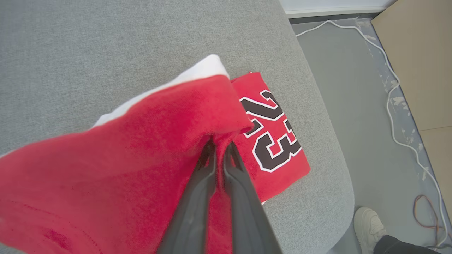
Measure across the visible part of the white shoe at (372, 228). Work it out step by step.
True span: about 10.0 cm
Edge pixels: (356, 234), (382, 225)
Apparent span = sqrt((382 - 356)^2 + (234 - 225)^2) = 28 px
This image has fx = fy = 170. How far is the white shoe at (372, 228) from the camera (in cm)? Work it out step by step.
Distance = focal length * true span / apparent span = 170 * 10.0 / 28 = 60.7 cm
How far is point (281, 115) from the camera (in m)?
0.200
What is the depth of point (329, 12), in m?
0.674
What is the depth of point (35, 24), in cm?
18.3
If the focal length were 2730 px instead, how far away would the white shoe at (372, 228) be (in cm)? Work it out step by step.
Distance = focal length * true span / apparent span = 2730 * 10.0 / 28 = 975.0 cm
